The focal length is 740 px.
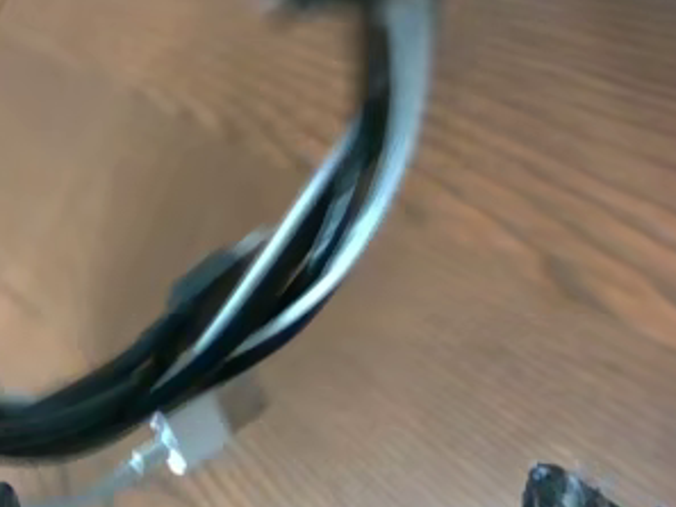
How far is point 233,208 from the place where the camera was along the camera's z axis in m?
0.450

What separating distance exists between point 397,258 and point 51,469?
0.913 ft

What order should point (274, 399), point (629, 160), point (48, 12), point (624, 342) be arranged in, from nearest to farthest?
point (624, 342) < point (629, 160) < point (274, 399) < point (48, 12)

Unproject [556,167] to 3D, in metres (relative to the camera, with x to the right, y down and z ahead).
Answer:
(0.093, -0.037, 0.332)

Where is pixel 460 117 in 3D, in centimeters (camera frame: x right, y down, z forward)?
(5.9, -6.6, 37.3)

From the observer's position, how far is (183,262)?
18.09 inches

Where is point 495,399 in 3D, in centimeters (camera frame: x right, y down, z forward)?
(6.3, 6.0, 31.0)

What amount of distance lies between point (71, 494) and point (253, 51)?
1.021 ft

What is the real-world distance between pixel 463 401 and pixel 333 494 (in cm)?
7.5

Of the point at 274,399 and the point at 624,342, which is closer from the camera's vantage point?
the point at 624,342

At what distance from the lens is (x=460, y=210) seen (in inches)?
13.90

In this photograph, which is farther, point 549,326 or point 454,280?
point 454,280

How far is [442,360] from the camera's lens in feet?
1.081

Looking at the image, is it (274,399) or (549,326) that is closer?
(549,326)

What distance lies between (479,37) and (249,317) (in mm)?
262

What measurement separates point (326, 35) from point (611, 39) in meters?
0.174

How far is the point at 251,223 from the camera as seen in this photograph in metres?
0.434

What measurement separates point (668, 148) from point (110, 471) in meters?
0.340

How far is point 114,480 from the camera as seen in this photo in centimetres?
42.6

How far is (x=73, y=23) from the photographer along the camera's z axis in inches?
26.81

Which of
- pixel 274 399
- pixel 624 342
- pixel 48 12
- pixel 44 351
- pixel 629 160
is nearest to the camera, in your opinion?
pixel 624 342

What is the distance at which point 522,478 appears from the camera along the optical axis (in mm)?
291

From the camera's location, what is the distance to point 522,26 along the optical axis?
37.1cm
